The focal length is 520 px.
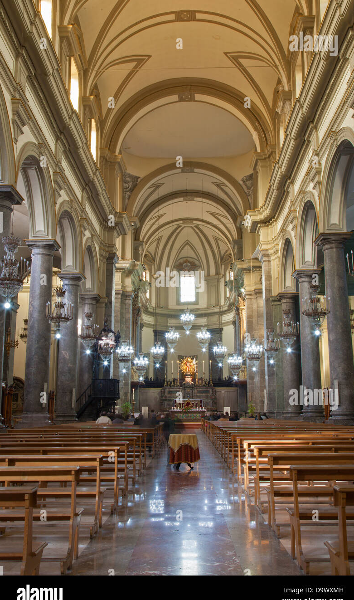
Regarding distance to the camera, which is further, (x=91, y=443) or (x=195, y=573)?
(x=91, y=443)

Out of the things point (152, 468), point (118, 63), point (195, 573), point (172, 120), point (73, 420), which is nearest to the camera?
point (195, 573)

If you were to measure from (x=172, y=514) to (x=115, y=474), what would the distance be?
0.76 metres

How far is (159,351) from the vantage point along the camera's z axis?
3281 cm

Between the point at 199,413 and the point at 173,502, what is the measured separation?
23790 millimetres

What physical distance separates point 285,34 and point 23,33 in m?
9.21

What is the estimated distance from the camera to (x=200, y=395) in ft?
116

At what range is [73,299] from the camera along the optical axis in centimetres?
1582

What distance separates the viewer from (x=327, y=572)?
354 centimetres

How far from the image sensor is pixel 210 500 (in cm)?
653

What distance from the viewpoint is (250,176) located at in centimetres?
2705

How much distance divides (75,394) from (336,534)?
12.1 metres

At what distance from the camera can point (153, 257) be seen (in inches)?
1644

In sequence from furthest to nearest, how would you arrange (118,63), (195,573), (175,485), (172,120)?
1. (172,120)
2. (118,63)
3. (175,485)
4. (195,573)

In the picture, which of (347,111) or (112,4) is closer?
(347,111)

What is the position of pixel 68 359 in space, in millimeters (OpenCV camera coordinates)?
(-3191, 1763, 15368)

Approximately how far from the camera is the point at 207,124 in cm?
2468

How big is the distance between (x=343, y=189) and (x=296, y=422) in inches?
228

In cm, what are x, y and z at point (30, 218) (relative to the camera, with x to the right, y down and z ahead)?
(-358, -198, 1275)

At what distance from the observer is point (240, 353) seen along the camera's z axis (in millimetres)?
29800

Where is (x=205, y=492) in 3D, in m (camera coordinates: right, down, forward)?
(0.39, 2.63, 7.10)

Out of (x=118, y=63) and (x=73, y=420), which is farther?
(x=118, y=63)

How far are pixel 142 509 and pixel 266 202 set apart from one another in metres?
16.5
